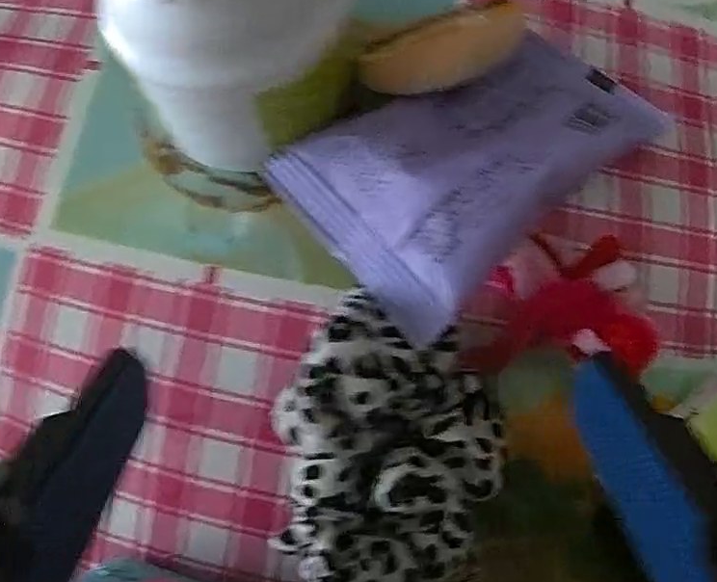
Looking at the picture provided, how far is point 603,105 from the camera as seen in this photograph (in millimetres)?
158

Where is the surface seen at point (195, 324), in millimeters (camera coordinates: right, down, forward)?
(-47, 10, 166)

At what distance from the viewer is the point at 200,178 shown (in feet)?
0.57

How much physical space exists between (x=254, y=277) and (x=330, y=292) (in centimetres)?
2.2

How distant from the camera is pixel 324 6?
0.363ft

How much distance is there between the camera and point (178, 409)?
16.2cm

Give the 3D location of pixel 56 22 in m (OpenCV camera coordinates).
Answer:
(-0.109, -0.092, 0.176)

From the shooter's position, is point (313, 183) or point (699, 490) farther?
point (313, 183)

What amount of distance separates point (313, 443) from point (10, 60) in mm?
167

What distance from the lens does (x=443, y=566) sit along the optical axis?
12.3cm

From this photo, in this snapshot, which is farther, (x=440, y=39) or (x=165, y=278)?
(x=165, y=278)

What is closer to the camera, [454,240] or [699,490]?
[699,490]

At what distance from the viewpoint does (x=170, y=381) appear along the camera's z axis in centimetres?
16.3

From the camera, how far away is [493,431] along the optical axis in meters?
0.14

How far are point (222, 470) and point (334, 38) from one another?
11.8 cm

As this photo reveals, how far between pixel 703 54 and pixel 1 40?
0.26 metres

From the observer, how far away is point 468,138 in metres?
0.15
